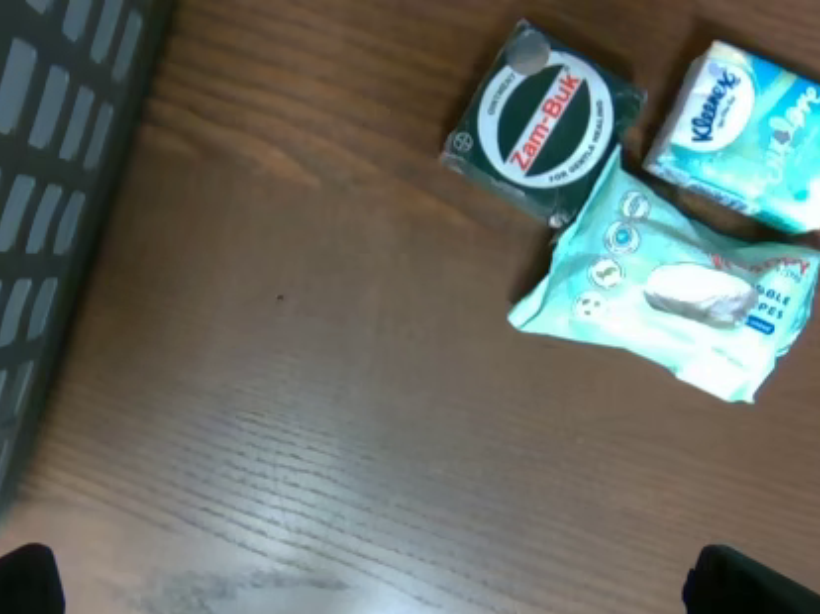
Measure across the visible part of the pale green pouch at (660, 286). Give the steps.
Physical size ~ 10.3 cm
Opposite edges: (558, 239), (790, 346)
Size in the image = sqrt((790 - 558)**2 + (346 - 239)**2) = 255 px
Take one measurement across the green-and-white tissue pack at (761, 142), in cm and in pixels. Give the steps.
Physical size ~ 5.6 cm
Opposite edges: (732, 207), (792, 74)
Size in the image = sqrt((792 - 732)**2 + (207 - 74)**2) = 146 px
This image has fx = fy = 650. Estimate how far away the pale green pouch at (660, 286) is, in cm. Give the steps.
Distance = focal length * physical size / size in the image = 650 * 10.3 / 255 = 26.3 cm
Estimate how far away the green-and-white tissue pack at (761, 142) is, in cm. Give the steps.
Distance = focal length * physical size / size in the image = 650 * 5.6 / 146 = 24.9 cm
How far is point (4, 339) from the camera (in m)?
0.232
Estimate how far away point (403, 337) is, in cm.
30.2
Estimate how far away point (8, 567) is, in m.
0.085
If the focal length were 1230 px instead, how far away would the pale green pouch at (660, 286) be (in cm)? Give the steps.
Distance = focal length * physical size / size in the image = 1230 * 10.3 / 255 = 49.7 cm
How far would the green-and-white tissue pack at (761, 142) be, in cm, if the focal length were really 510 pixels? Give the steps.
Distance = focal length * physical size / size in the image = 510 * 5.6 / 146 = 19.6 cm
